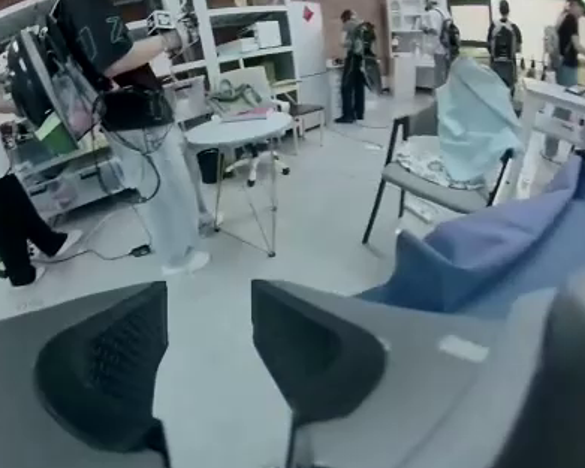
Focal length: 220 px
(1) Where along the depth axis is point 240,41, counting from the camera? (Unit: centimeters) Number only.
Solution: 151.5
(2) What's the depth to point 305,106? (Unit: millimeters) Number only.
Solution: 2157
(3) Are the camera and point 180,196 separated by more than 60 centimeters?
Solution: yes
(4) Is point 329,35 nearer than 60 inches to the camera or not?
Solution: no
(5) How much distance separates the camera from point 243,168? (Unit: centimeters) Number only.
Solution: 201.4
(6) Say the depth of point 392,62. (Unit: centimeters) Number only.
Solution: 394.1
